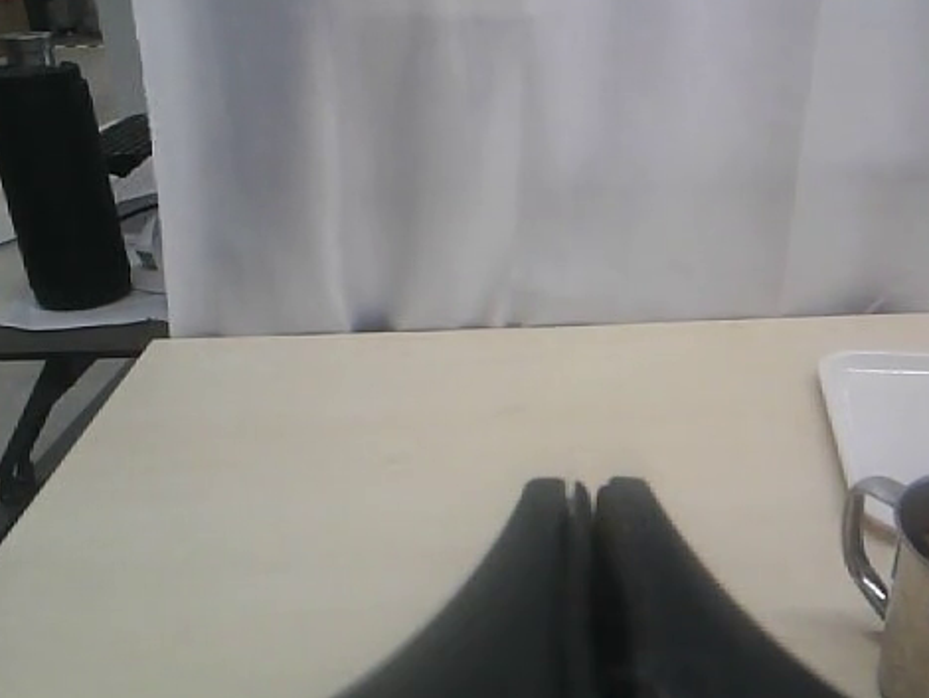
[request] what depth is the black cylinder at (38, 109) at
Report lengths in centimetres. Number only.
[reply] 68.9
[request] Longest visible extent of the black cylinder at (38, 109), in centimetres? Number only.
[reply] 17.7
